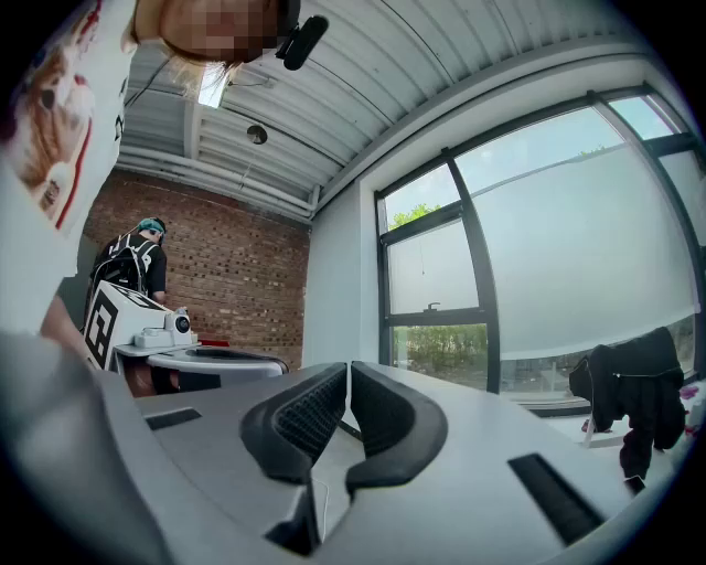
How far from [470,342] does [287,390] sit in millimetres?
1380

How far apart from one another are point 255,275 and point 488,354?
2.43 m

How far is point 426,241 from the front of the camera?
1.42m

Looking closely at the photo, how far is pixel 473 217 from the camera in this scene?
3.517 feet

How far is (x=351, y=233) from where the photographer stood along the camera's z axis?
177.4 centimetres

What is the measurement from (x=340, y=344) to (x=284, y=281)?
119.3 cm

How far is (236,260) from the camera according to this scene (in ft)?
5.98

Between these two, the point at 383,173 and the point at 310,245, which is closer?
the point at 383,173

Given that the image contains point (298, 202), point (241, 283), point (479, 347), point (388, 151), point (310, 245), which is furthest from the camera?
point (310, 245)

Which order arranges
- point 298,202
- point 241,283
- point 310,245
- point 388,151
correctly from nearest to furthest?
point 388,151, point 241,283, point 298,202, point 310,245

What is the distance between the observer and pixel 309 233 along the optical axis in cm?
263.0

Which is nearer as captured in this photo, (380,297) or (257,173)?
(380,297)

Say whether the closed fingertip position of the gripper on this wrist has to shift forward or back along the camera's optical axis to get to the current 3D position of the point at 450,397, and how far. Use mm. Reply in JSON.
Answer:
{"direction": "back", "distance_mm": 48}

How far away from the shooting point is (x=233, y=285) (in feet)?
5.74

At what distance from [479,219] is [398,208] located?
889mm

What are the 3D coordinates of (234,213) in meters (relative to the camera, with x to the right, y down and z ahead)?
(-1.547, -0.856, 1.874)

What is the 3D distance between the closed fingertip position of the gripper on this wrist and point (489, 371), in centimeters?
126.3

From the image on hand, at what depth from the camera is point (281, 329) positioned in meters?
2.04

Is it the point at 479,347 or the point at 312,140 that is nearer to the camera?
the point at 479,347

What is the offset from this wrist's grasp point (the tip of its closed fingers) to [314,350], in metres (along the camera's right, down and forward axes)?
(-0.425, 0.818, 1.782)

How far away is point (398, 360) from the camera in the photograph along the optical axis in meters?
1.46

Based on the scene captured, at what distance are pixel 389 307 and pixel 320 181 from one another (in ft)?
6.52

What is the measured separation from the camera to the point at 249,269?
1.91 meters

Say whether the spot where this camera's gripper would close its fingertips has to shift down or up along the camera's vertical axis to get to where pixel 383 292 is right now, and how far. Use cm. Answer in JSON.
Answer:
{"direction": "down", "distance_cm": 9.6}

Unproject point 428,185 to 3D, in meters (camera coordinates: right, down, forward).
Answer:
(0.791, -0.939, 1.486)

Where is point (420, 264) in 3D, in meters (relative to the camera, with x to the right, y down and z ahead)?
(0.625, -0.122, 1.423)

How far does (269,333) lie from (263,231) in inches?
54.34
